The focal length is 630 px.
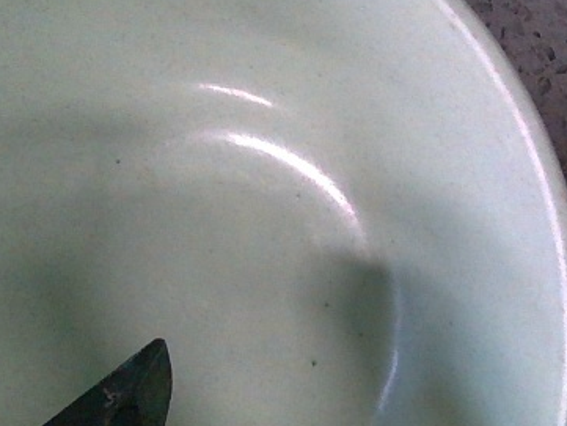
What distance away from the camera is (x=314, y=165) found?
13.4 cm

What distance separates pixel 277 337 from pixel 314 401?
16 millimetres

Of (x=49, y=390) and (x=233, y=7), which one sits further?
(x=49, y=390)

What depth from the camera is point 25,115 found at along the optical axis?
131mm

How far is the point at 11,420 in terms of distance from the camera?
0.136m

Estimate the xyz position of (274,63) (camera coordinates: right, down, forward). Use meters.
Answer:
(-0.002, -0.028, 0.121)

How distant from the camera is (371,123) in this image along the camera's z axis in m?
0.113

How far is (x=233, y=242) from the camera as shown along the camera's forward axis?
13.8 cm

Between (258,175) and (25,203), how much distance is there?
50mm

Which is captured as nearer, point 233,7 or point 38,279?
point 233,7

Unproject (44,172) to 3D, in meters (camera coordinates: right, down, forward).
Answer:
(-0.050, -0.009, 0.140)

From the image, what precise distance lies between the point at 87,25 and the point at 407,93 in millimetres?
61

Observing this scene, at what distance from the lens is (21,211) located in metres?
0.140

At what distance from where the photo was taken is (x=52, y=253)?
14.5 cm

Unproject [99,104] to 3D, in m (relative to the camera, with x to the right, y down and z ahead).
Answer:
(-0.037, -0.022, 0.133)

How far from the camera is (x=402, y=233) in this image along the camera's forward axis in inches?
4.82

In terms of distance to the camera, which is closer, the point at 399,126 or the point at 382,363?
the point at 399,126

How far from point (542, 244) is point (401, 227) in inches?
1.97

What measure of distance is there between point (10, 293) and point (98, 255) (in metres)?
0.019

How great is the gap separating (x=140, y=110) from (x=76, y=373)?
59 mm

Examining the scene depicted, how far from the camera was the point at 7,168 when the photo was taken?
0.136m
